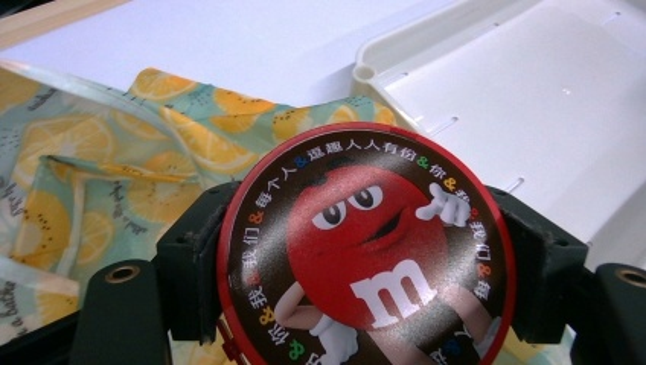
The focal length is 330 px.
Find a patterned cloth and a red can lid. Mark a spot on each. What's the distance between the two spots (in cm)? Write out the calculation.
Patterned cloth: pixel (113, 154), depth ≈ 20.7 cm
Red can lid: pixel (366, 274), depth ≈ 7.0 cm
Difference in the image plane ≈ 14.6 cm
Depth difference = 20.7 - 7.0 = 13.7 cm
Distance = √(difference in the image plane² + depth difference²) = √(14.6² + 13.7²) = 20.0 cm
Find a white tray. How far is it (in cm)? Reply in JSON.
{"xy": [509, 76], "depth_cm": 27.4}
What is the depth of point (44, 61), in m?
0.260
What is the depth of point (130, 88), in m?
0.241
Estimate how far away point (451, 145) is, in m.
0.240
